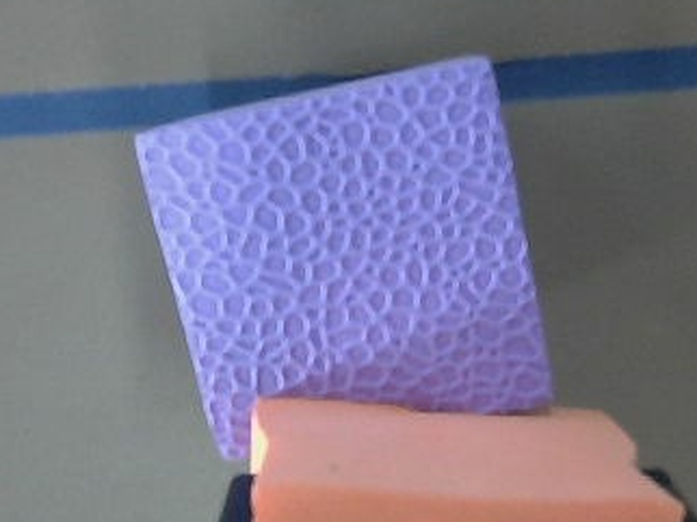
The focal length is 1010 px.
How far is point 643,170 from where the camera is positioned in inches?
9.10

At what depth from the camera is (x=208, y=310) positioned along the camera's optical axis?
173mm

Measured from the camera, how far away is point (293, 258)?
172 millimetres

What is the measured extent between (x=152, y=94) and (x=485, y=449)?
0.121 metres

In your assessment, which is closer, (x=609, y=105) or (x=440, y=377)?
(x=440, y=377)

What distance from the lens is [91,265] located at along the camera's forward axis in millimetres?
231

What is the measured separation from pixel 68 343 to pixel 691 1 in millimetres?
162

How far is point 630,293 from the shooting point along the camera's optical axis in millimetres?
232

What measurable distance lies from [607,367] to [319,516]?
0.123 meters

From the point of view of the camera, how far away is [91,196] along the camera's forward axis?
0.757ft

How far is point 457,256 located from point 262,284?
0.033 metres

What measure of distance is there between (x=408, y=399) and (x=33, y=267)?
0.335 ft

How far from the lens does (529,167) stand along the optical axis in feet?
0.758

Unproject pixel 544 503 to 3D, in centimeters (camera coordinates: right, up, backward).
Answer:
(2.5, -3.1, -12.9)

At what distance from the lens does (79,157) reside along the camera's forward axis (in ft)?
0.756

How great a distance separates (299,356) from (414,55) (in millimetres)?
88

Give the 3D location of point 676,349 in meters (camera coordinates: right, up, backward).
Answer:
(0.076, -0.021, -0.232)

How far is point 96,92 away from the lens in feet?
0.752

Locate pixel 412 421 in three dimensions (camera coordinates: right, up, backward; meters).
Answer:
(0.010, -0.026, -0.164)

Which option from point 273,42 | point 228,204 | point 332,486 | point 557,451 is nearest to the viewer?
point 332,486

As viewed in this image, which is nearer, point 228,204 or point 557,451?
point 557,451

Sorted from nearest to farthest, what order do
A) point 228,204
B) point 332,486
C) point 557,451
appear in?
point 332,486, point 557,451, point 228,204
